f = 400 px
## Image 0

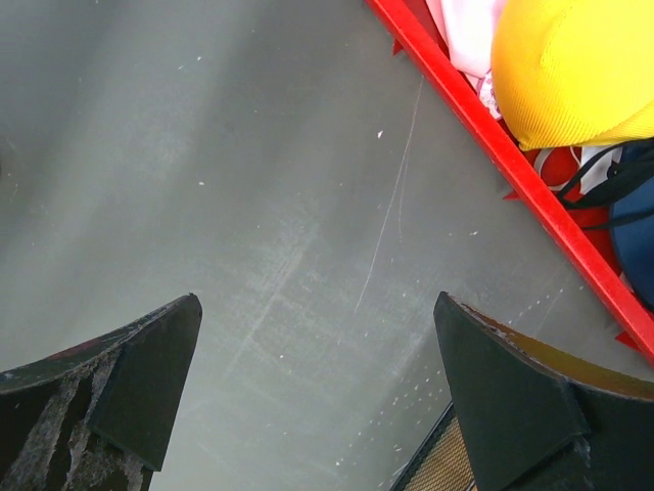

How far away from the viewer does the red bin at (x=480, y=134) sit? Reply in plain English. 9.9 in.
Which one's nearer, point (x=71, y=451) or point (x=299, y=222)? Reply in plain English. Point (x=71, y=451) is nearer the lens.
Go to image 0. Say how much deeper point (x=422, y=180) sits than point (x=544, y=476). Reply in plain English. Looks like 10.0 in.
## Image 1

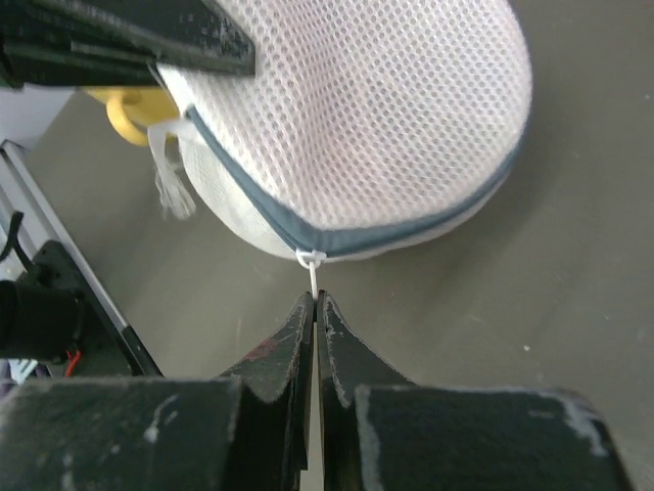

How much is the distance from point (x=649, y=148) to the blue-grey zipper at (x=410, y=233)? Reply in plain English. approx 6.5 in
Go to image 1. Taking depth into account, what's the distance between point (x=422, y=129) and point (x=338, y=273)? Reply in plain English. 5.2 in or so.
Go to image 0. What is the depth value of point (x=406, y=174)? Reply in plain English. The depth is 13.2 in.
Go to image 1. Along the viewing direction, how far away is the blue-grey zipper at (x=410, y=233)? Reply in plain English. Its depth is about 6.5 in.
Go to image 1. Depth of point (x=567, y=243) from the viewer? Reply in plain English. Looks like 8.9 in.
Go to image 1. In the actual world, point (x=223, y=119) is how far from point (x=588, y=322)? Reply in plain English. About 8.2 in, straight-line.
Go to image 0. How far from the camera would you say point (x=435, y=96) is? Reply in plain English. Depth: 12.8 in.
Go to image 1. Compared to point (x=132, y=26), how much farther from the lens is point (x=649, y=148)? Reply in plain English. 3.9 in.
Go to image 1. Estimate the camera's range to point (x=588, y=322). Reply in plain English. 8.4 in from the camera.
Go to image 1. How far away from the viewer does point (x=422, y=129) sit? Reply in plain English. The depth is 6.7 in.
